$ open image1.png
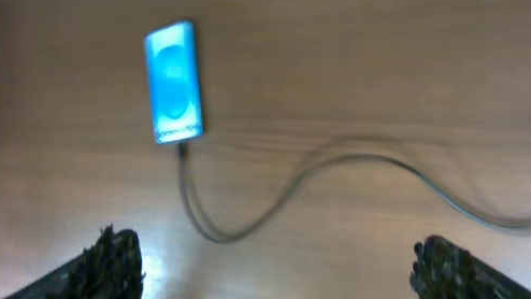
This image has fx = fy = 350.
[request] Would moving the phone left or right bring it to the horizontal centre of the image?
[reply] Right
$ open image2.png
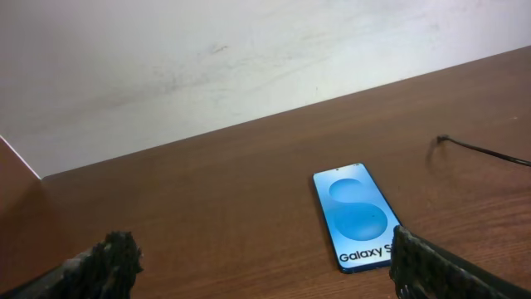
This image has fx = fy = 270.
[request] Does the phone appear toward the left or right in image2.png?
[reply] Right
